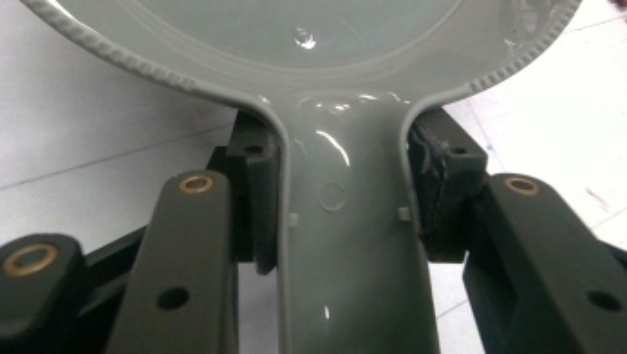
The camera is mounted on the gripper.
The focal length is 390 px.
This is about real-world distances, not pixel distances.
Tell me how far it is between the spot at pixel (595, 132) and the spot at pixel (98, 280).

21.7cm

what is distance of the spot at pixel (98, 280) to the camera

7.1cm

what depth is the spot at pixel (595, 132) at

19.0cm

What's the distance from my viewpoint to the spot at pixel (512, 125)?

17.8cm

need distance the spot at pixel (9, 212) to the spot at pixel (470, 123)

17.3cm

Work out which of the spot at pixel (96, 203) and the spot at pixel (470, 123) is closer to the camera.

The spot at pixel (96, 203)

